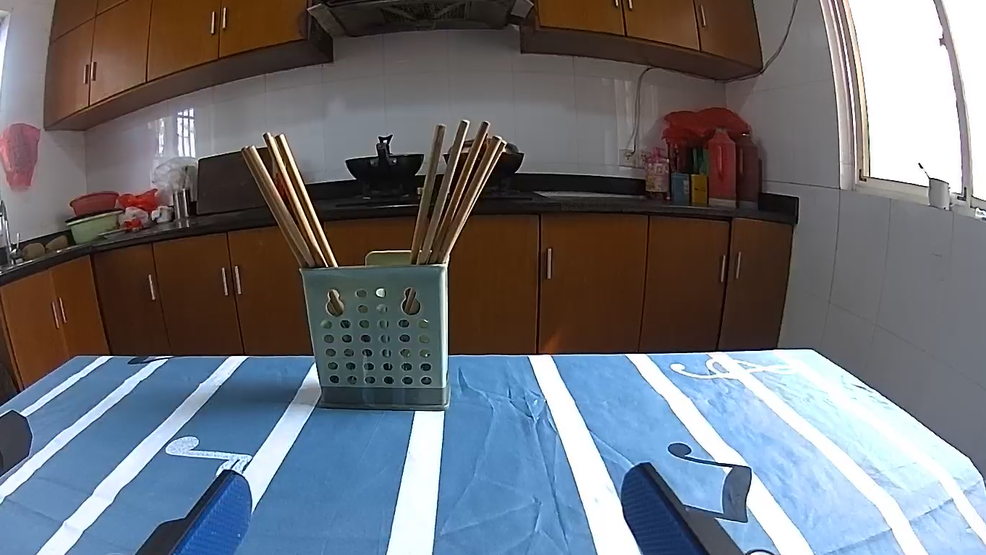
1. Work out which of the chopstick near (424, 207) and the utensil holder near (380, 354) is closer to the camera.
The chopstick is closest.
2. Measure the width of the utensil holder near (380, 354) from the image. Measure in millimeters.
Around 128 mm across.
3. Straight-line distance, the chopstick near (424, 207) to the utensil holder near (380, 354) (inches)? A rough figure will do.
Straight line: 6 in.
